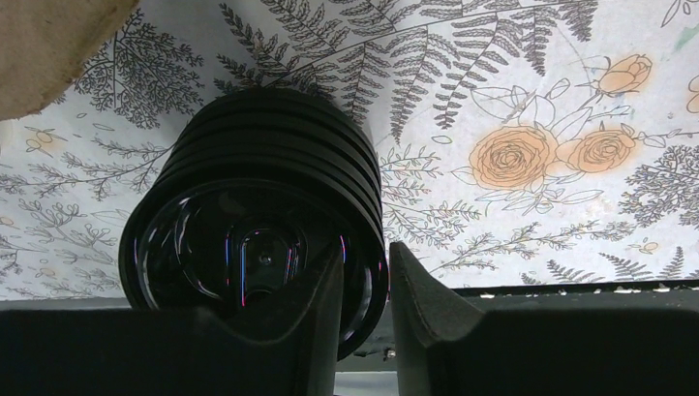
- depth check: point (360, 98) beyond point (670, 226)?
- Nope.
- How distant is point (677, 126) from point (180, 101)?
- Approximately 219 mm.
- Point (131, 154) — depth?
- Approximately 212 mm.
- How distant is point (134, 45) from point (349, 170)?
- Approximately 101 mm.
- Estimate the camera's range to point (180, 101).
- Approximately 186 mm.
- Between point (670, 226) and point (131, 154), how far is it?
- Approximately 289 mm.
